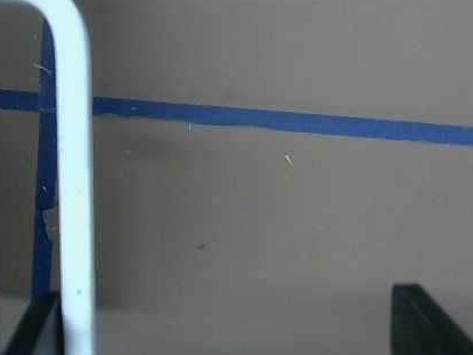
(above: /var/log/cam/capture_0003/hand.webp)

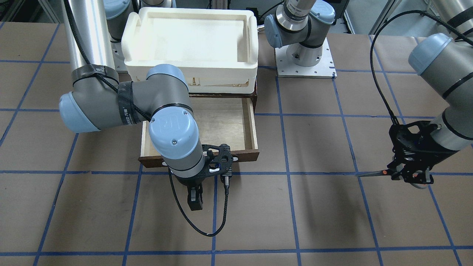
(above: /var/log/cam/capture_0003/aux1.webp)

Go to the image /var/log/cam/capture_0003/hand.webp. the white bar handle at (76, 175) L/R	Left
